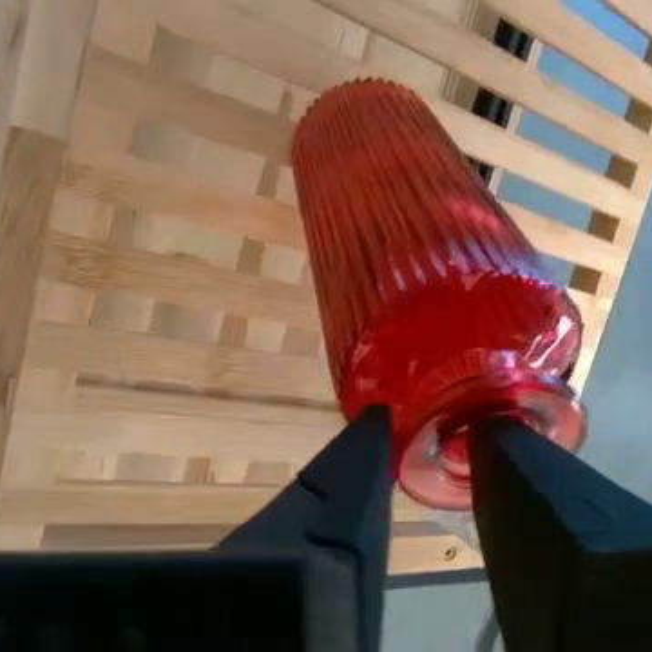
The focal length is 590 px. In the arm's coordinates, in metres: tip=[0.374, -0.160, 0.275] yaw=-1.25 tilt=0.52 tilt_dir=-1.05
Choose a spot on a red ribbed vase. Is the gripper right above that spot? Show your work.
Red ribbed vase: at (417, 272)
Spot straight below the gripper: (245, 306)
Error right in the image ≈ 0.001 m
Error up in the image ≈ 0.027 m
Image right, in the arm's axes = (cos(yaw), sin(yaw)) = (cos(-1.25), sin(-1.25)) = (0.315, -0.949)
Image up, in the arm's axes = (-sin(yaw), cos(yaw)) = (0.949, 0.315)
Move = error right × image right + error up × image up = 0.001 × (0.315, -0.949) + 0.027 × (0.949, 0.315) = (0.026, 0.008) m
New position = tip + move = (0.374, -0.160) + (0.026, 0.008) = (0.400, -0.152) m
Length of the move = √(0.026² + 0.008²) = 0.027 m
Lined up (within 0.02 m)? 0.027 ≥ 0.02, so no
